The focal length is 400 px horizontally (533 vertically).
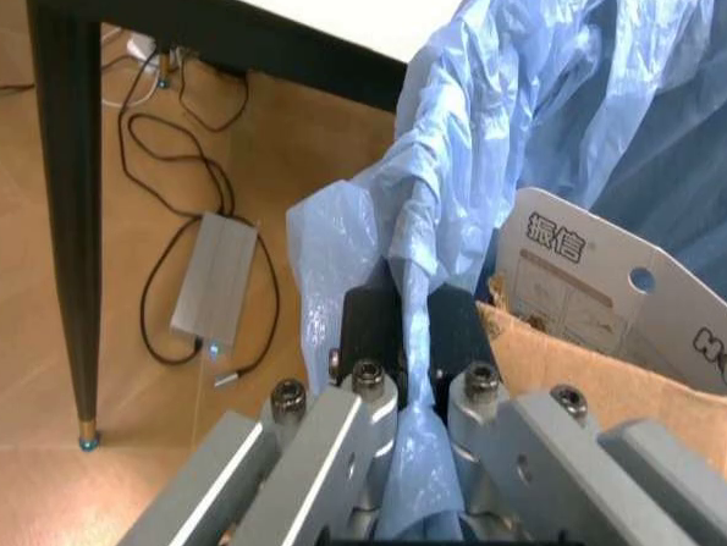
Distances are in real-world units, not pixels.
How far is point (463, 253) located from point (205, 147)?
109.3 centimetres

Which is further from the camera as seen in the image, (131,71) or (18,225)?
(131,71)

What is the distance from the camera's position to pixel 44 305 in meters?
0.797

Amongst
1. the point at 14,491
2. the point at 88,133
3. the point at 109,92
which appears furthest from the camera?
the point at 109,92

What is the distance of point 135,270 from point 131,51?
0.540 metres

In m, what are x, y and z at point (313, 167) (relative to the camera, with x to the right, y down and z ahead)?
(-0.151, -0.240, 1.216)

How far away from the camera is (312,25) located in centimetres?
24.5

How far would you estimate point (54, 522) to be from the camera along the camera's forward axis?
672mm

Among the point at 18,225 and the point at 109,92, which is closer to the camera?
the point at 18,225

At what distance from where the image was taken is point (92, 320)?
1.634 ft

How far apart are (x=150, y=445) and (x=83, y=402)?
6.79 inches

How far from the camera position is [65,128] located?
33.1 centimetres

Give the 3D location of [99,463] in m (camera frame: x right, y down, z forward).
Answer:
(-0.482, 0.262, 0.723)

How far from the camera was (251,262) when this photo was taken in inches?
38.77

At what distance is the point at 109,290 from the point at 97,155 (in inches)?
22.94

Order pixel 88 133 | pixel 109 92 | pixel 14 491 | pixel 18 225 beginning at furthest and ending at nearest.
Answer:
pixel 109 92 > pixel 18 225 > pixel 14 491 > pixel 88 133

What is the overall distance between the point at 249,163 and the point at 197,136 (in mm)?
148

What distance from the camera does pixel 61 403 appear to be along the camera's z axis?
0.740 m

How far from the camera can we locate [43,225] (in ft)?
2.814

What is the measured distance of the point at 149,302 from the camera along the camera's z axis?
87.2cm

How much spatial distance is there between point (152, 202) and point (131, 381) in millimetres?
346

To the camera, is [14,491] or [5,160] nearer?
[14,491]

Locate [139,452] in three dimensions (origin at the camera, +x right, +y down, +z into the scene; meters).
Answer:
(-0.425, 0.257, 0.752)
